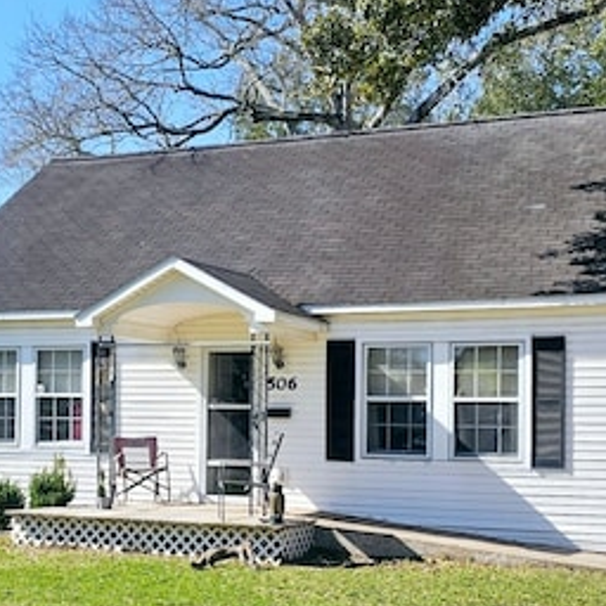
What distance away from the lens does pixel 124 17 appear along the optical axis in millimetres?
29040

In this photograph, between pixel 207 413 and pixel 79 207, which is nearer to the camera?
pixel 207 413

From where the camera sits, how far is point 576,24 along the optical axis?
52.4 feet

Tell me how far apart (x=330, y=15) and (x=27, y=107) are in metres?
16.7

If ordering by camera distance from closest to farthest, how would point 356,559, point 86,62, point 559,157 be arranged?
point 356,559, point 559,157, point 86,62

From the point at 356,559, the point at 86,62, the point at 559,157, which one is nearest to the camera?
the point at 356,559

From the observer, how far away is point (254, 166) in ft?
62.9

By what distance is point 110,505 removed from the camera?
1508 cm

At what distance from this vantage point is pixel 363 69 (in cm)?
1456

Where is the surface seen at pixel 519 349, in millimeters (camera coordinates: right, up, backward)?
(2444, -546, -14420)

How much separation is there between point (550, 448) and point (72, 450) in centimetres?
614

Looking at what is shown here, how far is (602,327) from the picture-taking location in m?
14.2

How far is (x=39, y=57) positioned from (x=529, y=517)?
1961 cm

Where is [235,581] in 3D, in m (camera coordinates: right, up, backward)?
(-0.66, -2.73, -11.91)

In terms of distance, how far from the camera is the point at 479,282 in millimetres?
14779

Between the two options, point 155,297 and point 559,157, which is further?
point 559,157

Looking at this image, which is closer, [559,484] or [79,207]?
[559,484]

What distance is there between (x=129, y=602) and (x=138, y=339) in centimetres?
584

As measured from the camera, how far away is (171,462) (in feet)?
51.8

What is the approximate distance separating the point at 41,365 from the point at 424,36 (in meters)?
6.54

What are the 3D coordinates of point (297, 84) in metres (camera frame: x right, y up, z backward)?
(-0.19, 5.16, -29.83)

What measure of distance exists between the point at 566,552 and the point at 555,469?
0.93 meters

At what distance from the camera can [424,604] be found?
1057 cm
